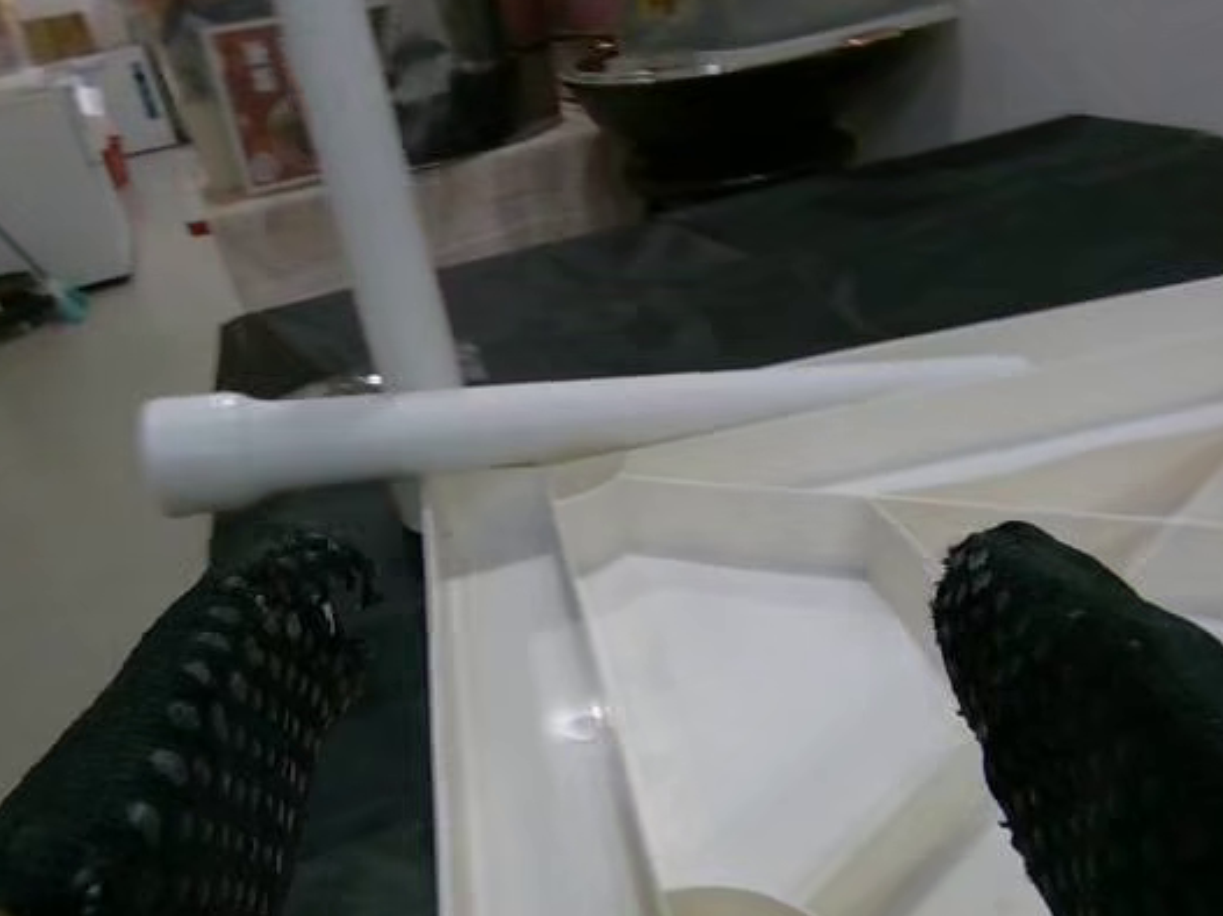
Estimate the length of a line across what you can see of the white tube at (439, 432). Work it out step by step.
True size ~ 30.8 cm
Opposite edges: (145, 459), (914, 389)
Size in the image = sqrt((914 - 145)**2 + (459 - 389)**2) = 772 px
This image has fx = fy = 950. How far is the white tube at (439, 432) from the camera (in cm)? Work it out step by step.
Distance from the camera = focal length * true size / size in the image = 950 * 30.8 / 772 = 37.9 cm
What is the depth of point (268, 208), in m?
1.153
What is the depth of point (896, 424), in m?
0.385
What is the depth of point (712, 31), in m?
0.956
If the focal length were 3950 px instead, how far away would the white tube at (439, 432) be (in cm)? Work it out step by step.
Distance from the camera = focal length * true size / size in the image = 3950 * 30.8 / 772 = 157.6 cm
